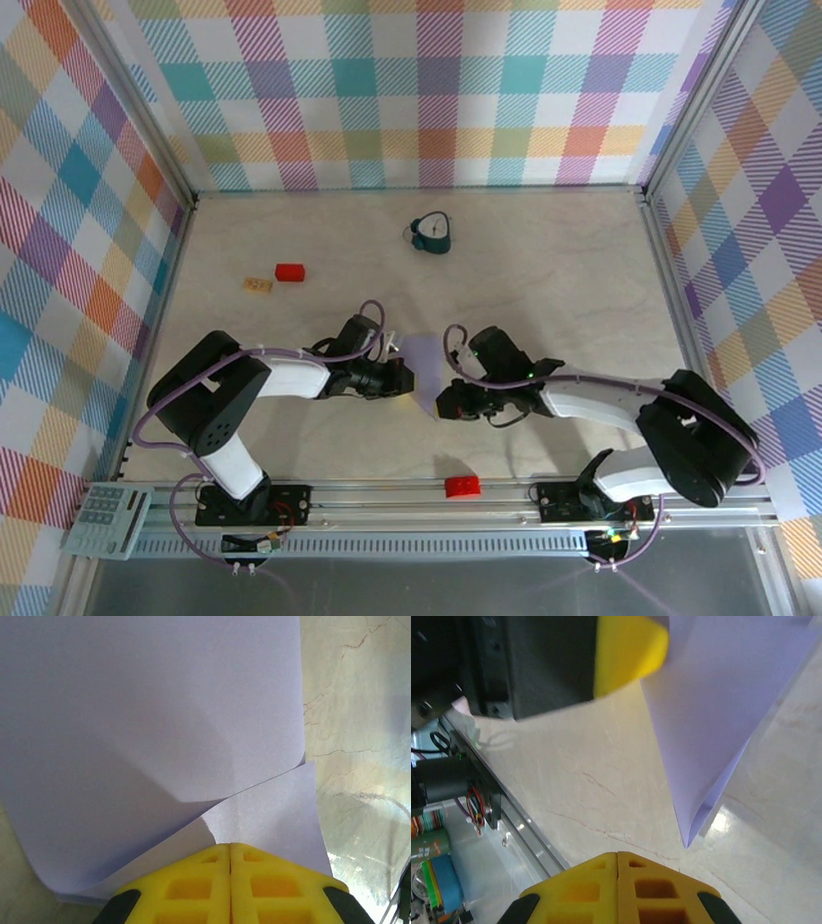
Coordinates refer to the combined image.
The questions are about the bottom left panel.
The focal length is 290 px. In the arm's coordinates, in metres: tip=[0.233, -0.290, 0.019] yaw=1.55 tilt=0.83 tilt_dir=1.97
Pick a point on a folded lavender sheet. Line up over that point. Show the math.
Folded lavender sheet: pixel (146, 707)
Going straight down, the gripper lands at: (223, 855)
Error right in the picture ≈ -0.026 m
Error up in the picture ≈ 0.048 m
Picture right, in the arm's axes = (cos(yaw), sin(yaw)) = (cos(1.55), sin(1.55)) = (0.021, 1.000)
Picture up, in the arm's axes = (-sin(yaw), cos(yaw)) = (-1.000, 0.021)
Move = error right × picture right + error up × picture up = -0.026 × (0.021, 1.000) + 0.048 × (-1.000, 0.021) = (-0.049, -0.025) m
Target = tip + move = (0.233, -0.290) + (-0.049, -0.025) = (0.184, -0.315) m
Distance to move = √((-0.049)² + (-0.025)²) = 0.055 m
Lined up to begin with (within 0.02 m)? 0.055 ≥ 0.02, so no
